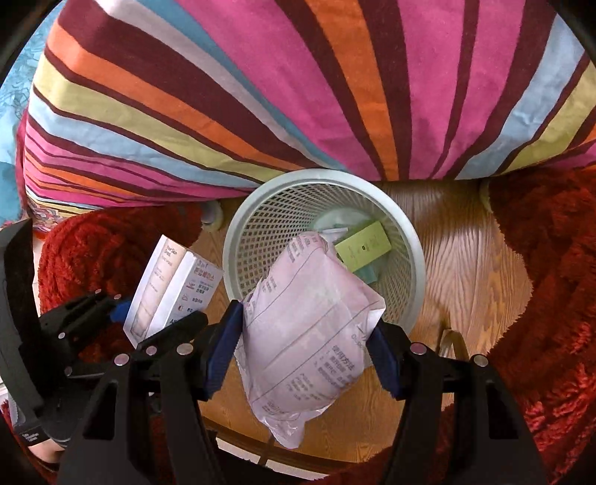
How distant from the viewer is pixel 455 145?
129 mm

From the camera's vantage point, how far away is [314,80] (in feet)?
0.28

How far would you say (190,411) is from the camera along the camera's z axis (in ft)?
0.15

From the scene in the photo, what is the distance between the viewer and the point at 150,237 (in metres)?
0.30

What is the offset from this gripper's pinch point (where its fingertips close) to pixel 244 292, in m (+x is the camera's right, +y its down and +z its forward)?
(-0.084, 0.029, 0.185)

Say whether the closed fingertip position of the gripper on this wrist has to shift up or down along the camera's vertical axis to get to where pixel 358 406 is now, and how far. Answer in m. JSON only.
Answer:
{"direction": "down", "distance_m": 0.410}

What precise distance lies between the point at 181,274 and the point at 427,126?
0.17m

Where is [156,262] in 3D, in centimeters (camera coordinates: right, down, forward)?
(-9.9, 1.1, 13.2)

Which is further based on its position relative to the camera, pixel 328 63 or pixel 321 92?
pixel 321 92

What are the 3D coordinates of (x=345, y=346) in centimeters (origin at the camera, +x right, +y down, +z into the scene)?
(1.6, 3.7, 7.9)

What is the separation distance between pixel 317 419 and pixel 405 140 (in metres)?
0.75

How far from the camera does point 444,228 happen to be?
0.39 meters

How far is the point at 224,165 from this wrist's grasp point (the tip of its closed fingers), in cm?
13.8

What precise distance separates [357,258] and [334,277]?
0.979ft

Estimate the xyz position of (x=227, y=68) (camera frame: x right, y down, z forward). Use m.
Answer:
(-0.032, -0.076, 0.072)

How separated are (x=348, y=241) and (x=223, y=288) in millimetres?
395

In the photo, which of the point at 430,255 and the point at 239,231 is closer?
the point at 239,231

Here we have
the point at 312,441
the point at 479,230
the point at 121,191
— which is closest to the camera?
the point at 121,191

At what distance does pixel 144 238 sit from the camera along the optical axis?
0.950ft

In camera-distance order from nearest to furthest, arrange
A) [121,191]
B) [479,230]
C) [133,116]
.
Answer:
[133,116] < [121,191] < [479,230]

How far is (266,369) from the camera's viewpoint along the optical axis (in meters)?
0.09

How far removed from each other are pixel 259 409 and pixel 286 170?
215 mm

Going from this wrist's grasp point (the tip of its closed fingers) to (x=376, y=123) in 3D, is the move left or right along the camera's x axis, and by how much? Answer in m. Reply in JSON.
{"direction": "right", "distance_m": 0.043}

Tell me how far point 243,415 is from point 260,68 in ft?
3.23

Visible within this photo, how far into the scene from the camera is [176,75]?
0.228 ft

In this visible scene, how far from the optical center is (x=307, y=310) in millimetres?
89

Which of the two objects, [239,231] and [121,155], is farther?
[239,231]
